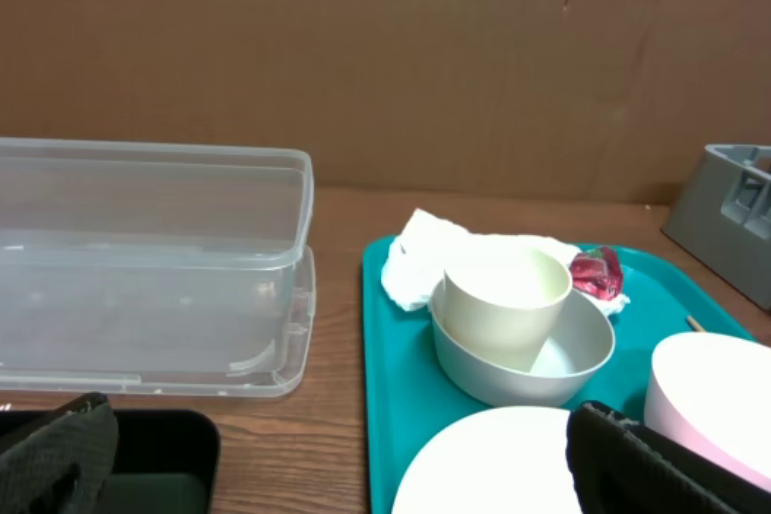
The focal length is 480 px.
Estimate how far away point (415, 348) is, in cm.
35.6
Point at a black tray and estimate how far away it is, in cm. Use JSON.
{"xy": [162, 478], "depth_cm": 25.0}
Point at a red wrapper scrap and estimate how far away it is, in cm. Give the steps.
Position in the image: (595, 267)
Opposite edges: (590, 250), (604, 299)
Size in pixels = √((604 − 590)² + (299 − 250)²) = 51 px
True size ≈ 4.3 cm
Distance = focal length × true size / size in pixels = 480 × 4.3 / 51 = 40.5 cm
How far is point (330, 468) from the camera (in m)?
0.27
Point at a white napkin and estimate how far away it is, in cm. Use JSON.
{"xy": [432, 237], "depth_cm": 45.2}
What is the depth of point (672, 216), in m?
0.54
